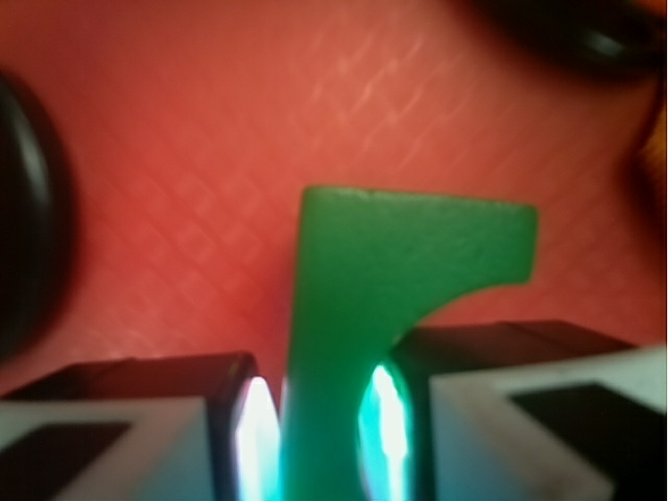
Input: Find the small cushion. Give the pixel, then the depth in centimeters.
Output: I can't find the small cushion in this picture.
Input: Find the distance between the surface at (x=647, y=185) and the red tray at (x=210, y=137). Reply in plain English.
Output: About 10.9 cm.
